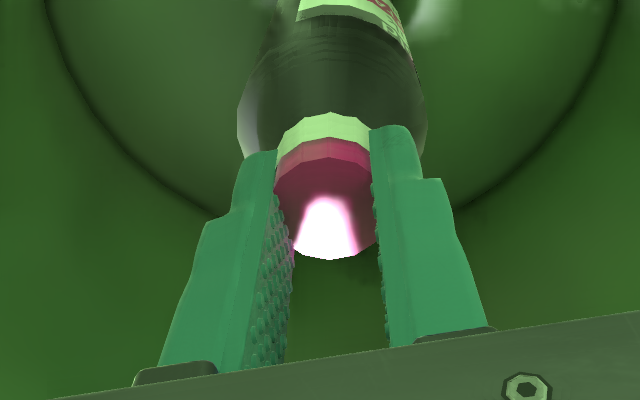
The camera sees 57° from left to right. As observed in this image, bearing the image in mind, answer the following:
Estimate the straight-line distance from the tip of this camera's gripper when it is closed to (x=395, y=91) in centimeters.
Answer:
2.8

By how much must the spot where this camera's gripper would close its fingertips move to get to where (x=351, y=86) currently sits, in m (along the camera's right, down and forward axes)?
(0.005, -0.022, -0.003)

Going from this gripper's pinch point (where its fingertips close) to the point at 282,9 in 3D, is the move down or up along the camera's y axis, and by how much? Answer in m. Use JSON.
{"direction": "up", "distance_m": 0.060}

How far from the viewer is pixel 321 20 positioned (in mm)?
170

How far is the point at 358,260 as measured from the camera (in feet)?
0.981

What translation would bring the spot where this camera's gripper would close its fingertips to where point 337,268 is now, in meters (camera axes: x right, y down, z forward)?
(0.006, 0.042, 0.143)

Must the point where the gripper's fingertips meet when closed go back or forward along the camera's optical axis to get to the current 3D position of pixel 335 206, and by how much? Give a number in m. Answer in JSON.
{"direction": "back", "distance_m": 0.019}

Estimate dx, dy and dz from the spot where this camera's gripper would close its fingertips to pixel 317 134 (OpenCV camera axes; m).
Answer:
(-0.004, -0.008, -0.016)

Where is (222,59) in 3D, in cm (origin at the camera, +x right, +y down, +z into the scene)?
(-4.4, -6.3, 26.3)

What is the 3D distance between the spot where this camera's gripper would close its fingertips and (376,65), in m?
0.031

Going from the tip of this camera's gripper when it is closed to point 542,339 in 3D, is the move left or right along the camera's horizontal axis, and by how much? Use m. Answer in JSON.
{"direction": "right", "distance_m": 0.021}

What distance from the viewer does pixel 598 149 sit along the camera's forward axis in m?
0.245

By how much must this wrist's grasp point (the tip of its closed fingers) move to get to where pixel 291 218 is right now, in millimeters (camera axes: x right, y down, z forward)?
(-10, 12, -17)

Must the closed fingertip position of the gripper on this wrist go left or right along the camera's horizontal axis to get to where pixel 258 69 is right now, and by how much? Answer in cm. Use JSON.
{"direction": "left", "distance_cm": 2.0}

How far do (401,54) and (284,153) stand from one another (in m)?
0.055

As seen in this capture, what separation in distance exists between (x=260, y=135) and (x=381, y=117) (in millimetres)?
33

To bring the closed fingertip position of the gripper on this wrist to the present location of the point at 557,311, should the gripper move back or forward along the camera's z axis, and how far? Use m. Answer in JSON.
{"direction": "forward", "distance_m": 0.070}

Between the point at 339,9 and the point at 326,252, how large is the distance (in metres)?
0.080

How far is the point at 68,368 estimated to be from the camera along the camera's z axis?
0.203 meters

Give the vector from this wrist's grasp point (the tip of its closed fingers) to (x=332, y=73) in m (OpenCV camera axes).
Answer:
(0.000, -0.025, -0.002)
